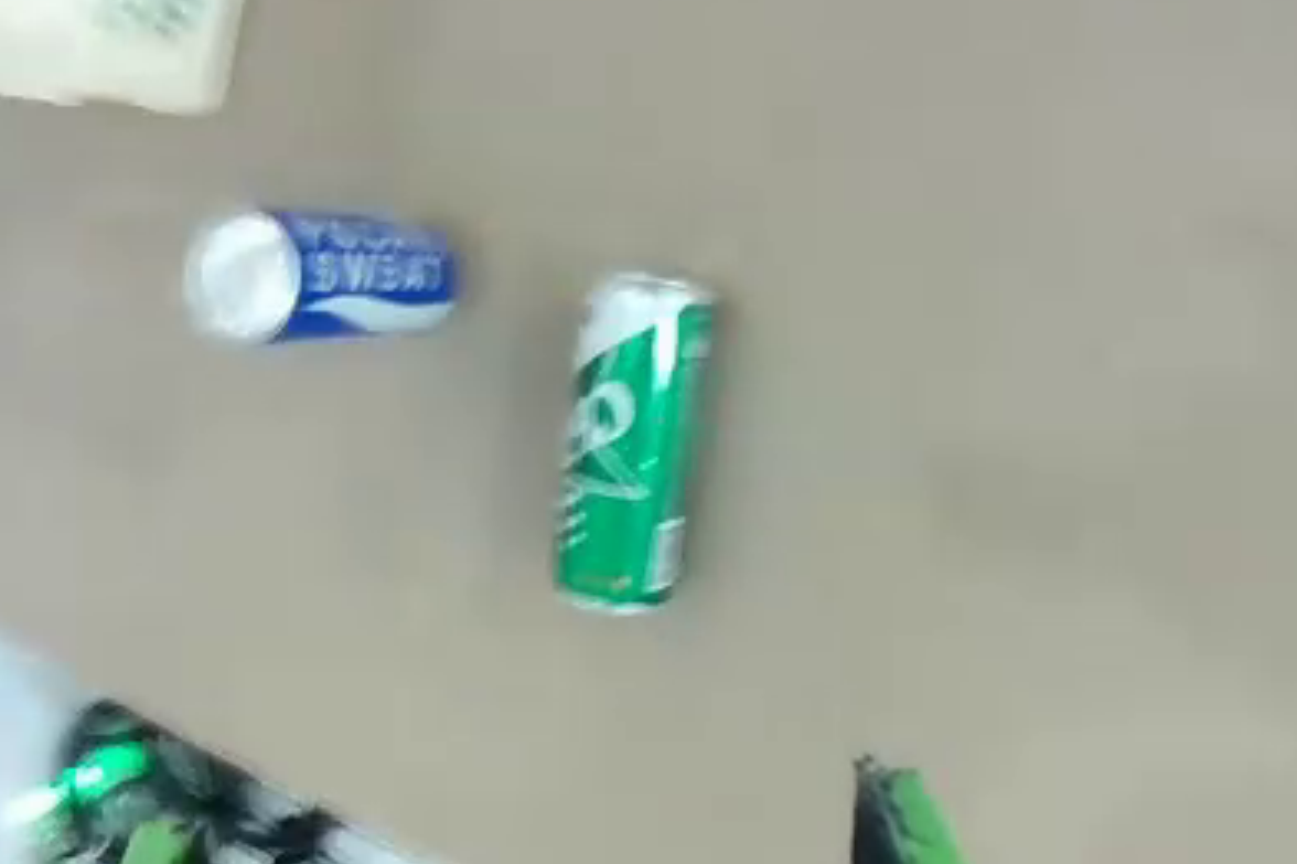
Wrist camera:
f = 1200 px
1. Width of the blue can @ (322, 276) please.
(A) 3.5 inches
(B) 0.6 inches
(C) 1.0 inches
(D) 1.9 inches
D
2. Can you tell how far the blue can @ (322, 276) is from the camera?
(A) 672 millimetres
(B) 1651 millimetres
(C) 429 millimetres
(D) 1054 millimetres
C
